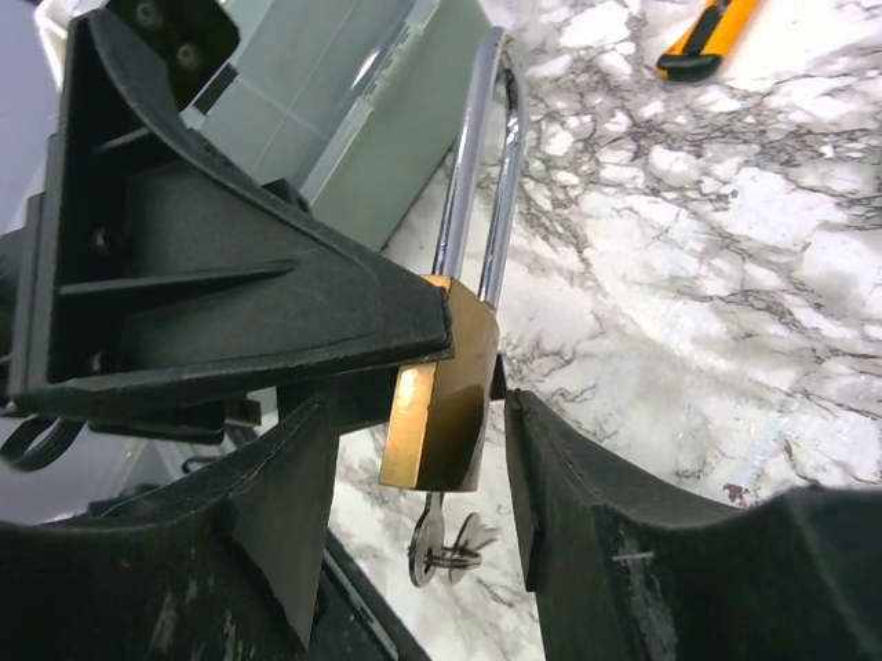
Input: Using top-left origin pixel coordinates, which of the padlock near (441, 400) or the small silvery key near (427, 544) has the minimum vertical coordinate? Answer in JSON.
Output: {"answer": "the padlock"}
Input: If a level laser beam moves downward across the image from its top, which of the small silvery key near (427, 544) or the padlock near (441, 400) does it cross first? Answer in JSON.
Output: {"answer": "the padlock"}
